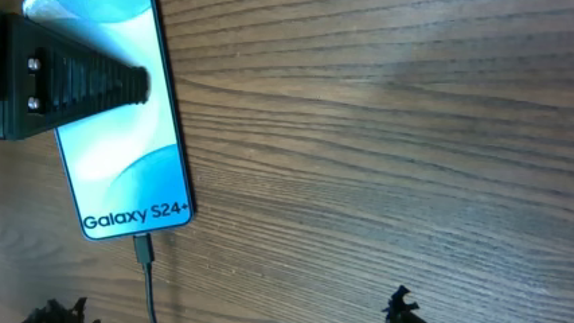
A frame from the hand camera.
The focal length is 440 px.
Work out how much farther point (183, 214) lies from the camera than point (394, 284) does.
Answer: About 0.040 meters.
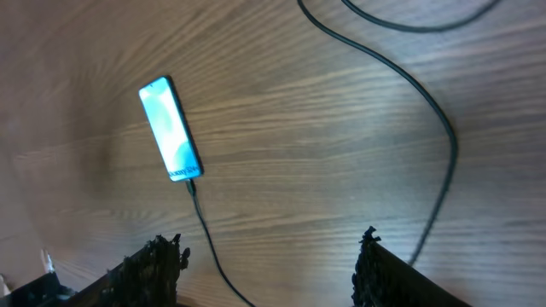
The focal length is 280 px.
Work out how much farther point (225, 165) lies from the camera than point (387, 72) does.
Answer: About 0.133 meters.
